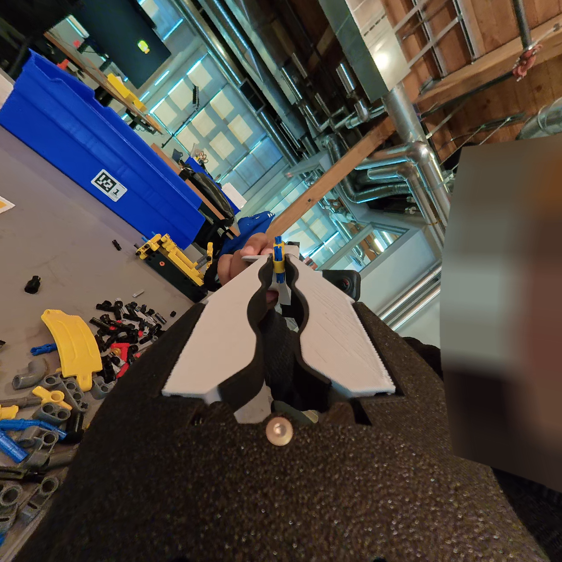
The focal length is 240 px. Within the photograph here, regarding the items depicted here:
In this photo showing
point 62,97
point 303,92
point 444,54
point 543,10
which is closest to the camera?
point 62,97

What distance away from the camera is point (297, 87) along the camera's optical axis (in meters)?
3.928

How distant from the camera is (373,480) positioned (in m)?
0.045

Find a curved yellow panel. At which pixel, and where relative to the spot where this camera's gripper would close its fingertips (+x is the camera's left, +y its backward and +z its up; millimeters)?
(73, 343), offset (146, -13, -59)

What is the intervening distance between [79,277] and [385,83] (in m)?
2.885

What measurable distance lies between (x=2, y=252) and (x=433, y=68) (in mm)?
3847

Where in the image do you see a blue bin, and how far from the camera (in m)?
(91, 152), 0.347 m

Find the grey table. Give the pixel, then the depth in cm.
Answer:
(61, 243), 24.7 cm

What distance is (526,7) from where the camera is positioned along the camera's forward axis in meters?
1.757

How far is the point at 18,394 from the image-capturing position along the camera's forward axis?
0.135m

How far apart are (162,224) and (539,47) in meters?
2.496

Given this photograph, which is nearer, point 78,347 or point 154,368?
point 154,368

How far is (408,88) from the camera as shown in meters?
2.683

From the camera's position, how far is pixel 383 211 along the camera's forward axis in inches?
160.59

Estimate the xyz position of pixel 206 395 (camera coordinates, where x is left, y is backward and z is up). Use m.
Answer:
(0.020, -0.063, -0.031)

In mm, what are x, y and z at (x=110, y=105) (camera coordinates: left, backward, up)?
(2984, -4134, 3081)

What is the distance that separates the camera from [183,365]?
2.77 inches

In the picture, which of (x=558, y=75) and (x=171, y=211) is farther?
(x=558, y=75)

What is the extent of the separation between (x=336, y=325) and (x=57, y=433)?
0.542ft

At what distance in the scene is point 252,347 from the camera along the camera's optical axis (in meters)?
0.076
